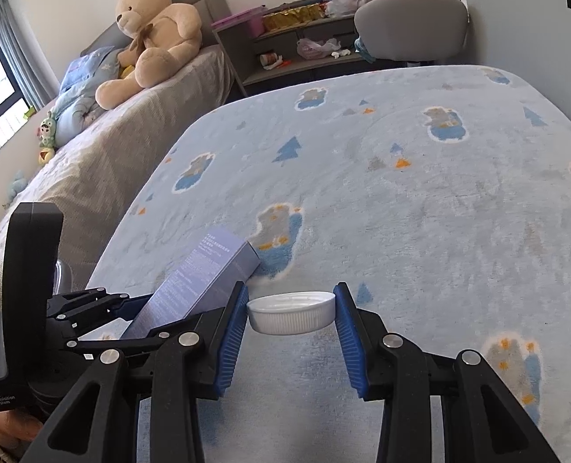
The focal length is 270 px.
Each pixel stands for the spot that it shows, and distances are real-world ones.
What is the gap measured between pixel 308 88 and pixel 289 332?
0.467 meters

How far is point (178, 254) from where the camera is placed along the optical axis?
0.271m

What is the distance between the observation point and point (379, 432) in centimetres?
11.6

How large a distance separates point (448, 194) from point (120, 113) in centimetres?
110.0

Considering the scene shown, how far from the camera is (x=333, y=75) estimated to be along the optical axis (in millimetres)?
1078

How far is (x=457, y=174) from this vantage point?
215 mm

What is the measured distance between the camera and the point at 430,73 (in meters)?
0.366

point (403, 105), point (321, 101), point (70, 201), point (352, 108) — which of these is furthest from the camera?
point (70, 201)

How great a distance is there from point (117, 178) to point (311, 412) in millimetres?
871

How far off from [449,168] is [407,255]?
11.0 cm

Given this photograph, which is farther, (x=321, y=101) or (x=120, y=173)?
(x=120, y=173)

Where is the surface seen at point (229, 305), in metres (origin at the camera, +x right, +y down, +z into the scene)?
(-0.022, 0.029, 0.101)

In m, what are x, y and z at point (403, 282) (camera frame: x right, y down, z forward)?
(0.082, 0.036, 0.173)

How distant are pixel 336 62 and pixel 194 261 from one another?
1.112m

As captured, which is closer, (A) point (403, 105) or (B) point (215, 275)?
(B) point (215, 275)

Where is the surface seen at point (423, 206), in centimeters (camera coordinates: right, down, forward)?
(11.6, -2.1, 20.7)

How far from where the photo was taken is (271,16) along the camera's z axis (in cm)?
124.4

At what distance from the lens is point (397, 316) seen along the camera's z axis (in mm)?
160

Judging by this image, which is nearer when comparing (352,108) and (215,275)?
(215,275)

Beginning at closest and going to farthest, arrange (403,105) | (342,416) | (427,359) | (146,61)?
(427,359) → (342,416) → (403,105) → (146,61)

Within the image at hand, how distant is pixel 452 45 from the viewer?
1.799 feet

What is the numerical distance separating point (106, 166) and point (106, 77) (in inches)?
43.85

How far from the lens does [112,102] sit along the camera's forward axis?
1.102 meters
